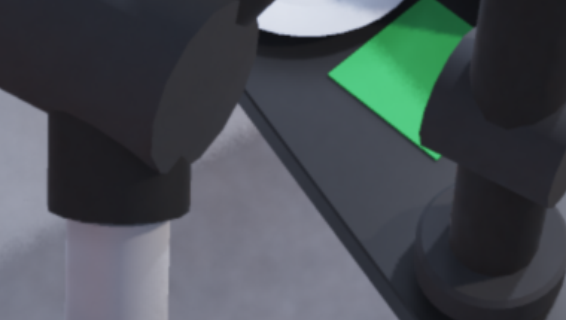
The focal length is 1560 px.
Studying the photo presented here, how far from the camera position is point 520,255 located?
1.000 metres

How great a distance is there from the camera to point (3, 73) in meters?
0.648

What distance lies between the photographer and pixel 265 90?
115.1 centimetres

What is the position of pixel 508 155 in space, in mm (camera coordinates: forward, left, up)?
(888, -129, 3)

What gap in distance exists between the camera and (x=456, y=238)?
1.010 metres

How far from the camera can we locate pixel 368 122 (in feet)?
3.715

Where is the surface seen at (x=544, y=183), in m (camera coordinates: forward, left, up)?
(0.885, -0.149, -0.014)

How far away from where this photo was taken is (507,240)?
980 millimetres

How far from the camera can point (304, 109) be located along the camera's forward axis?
1140 millimetres

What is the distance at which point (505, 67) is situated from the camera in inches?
33.33

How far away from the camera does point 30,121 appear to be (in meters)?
1.901
